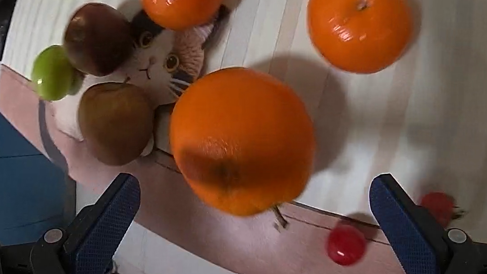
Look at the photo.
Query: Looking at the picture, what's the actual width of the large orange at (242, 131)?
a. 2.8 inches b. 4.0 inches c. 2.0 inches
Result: a
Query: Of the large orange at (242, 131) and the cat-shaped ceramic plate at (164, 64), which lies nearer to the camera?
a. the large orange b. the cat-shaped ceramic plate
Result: a
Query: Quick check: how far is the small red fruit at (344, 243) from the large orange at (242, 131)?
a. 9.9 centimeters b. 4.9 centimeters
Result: a
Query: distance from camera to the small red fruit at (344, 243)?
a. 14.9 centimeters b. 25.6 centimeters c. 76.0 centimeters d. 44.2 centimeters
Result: a
